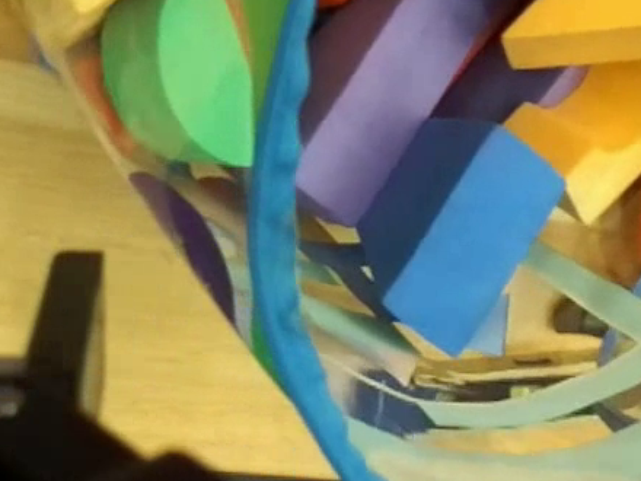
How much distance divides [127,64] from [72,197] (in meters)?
0.15

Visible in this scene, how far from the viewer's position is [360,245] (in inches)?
15.77

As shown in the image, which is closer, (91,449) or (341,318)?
(91,449)

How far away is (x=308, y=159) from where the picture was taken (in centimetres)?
38.3

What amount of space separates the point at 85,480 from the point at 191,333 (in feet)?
1.48

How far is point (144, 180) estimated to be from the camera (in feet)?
0.95

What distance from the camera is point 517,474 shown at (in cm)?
31.7

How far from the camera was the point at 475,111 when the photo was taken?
1.453 ft

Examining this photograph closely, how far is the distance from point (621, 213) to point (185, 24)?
0.33 metres

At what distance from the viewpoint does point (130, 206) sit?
19.76 inches

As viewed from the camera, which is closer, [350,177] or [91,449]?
[91,449]

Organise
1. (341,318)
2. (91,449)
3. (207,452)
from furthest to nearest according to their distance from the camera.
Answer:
(207,452) → (341,318) → (91,449)

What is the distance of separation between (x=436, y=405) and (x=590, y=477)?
49 mm

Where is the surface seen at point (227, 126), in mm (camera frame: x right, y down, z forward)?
(-32, -39, 361)

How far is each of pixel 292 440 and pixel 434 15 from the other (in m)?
0.29

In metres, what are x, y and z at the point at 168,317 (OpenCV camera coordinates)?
(-0.077, 0.038, 0.536)

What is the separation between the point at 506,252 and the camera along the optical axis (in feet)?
1.22

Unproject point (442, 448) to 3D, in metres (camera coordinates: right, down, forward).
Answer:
(0.034, 0.059, 0.317)

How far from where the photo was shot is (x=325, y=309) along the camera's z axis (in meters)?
0.36

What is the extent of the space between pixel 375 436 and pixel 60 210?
25.1 cm

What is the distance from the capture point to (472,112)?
44.4cm

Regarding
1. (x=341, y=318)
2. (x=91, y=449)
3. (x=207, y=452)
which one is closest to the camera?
(x=91, y=449)
